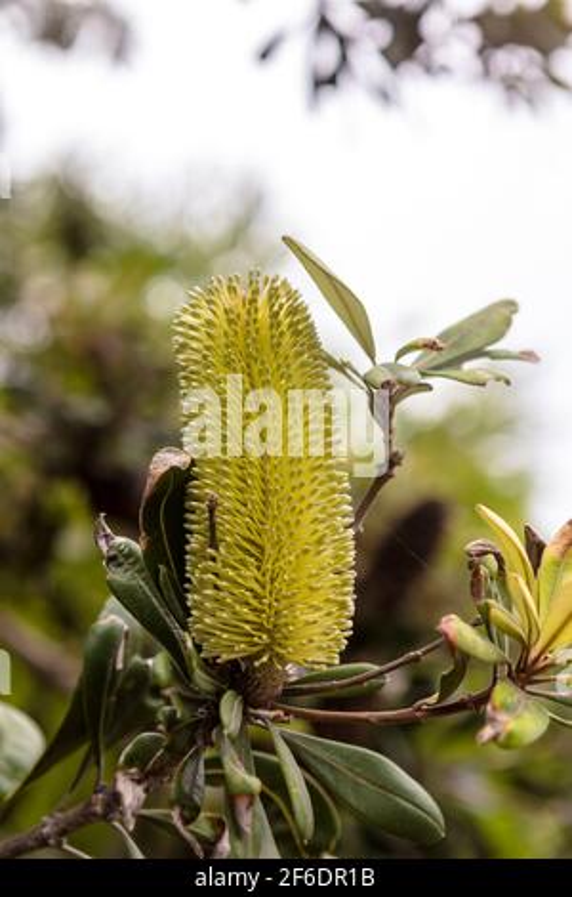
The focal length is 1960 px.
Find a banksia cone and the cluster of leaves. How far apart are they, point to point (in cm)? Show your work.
Banksia cone: pixel (264, 497), depth ≈ 63.0 cm
Cluster of leaves: pixel (424, 350), depth ≈ 65.6 cm
Difference in the image plane ≈ 7.2 cm
Depth difference = 65.6 − 63.0 = 2.6 cm
Total distance = √(difference in the image plane² + depth difference²) = √(7.2² + 2.6²) = 7.7 cm
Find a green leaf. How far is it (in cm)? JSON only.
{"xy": [370, 787], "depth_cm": 65.4}
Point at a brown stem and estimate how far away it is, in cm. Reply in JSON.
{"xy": [391, 714], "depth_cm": 63.3}
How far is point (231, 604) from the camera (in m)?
0.62
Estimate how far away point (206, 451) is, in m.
0.64
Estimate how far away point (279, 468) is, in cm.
63.1
